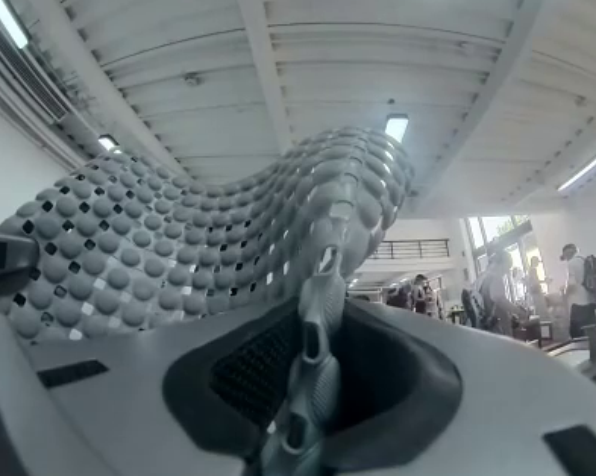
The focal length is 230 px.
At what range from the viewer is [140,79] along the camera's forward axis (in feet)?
5.333

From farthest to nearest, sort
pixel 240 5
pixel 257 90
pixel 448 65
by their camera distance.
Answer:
pixel 257 90 → pixel 448 65 → pixel 240 5

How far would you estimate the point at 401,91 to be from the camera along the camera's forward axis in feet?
5.238

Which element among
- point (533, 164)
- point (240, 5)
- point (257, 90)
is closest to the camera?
point (240, 5)

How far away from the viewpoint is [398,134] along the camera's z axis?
170.4 centimetres

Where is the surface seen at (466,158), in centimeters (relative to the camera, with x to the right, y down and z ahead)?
(214.5, -93.0, 234.6)

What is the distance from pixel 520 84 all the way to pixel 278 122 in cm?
235.5

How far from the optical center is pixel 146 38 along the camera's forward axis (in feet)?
4.045

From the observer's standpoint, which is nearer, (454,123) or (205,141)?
(454,123)

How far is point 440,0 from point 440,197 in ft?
10.104

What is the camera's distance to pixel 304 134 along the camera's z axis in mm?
2266

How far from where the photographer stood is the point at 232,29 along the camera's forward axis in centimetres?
120.9

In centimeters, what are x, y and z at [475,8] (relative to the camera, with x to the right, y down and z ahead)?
(118.8, -147.8, 77.5)

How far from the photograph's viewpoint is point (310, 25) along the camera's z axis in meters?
1.146

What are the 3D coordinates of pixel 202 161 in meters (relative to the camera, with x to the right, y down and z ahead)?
(-1.319, -0.994, 2.908)

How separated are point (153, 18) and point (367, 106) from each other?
196.0 centimetres

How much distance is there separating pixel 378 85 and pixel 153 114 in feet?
7.707

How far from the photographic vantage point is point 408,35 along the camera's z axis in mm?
1104

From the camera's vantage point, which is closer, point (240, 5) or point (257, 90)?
point (240, 5)

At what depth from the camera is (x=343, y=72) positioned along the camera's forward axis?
1.491 meters

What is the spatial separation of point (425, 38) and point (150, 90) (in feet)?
8.162

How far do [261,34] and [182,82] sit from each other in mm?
964
